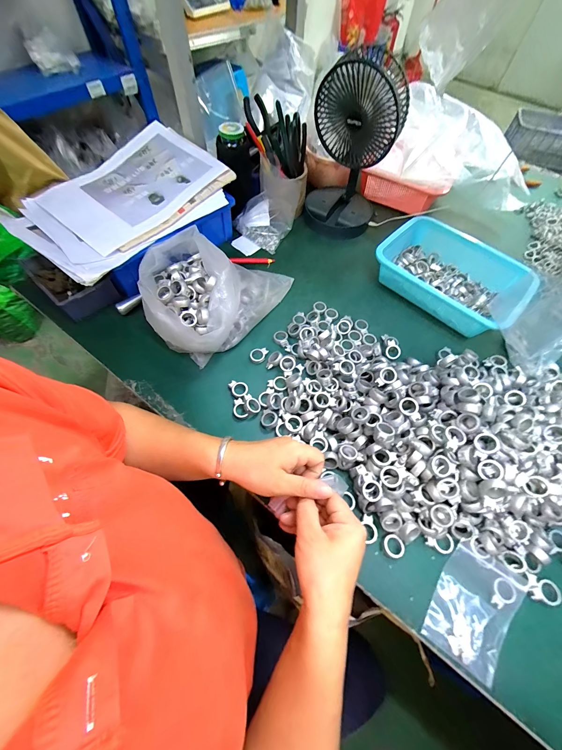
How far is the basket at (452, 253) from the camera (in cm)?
57.3
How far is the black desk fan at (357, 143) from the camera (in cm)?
57.8
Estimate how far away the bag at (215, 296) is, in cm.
51.6
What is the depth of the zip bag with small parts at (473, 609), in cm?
33.2
